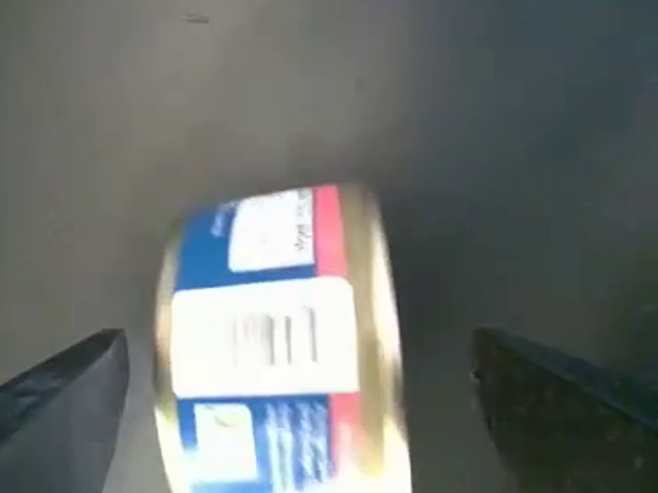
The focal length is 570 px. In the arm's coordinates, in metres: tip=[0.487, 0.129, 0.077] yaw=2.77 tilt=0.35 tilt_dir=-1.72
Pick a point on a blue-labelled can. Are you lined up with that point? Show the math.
Blue-labelled can: pixel (278, 367)
Going straight down, the gripper lands at: (305, 349)
Error right in the picture ≈ -0.005 m
Error up in the picture ≈ -0.003 m
Picture right, in the arm's axes = (cos(yaw), sin(yaw)) = (cos(2.77), sin(2.77)) = (-0.932, 0.363)
Picture up, in the arm's axes = (-sin(yaw), cos(yaw)) = (-0.363, -0.932)
Move = error right · picture right + error up · picture up = -0.005 · (-0.932, 0.363) + (-0.003) · (-0.363, -0.932) = (0.006, 0.001) m
Target = tip + move = (0.487, 0.129) + (0.006, 0.001) = (0.493, 0.130) m
Distance to move = √(0.006² + 0.001²) = 0.006 m
Lined up (within 0.02 m)? 0.006 < 0.02, so yes
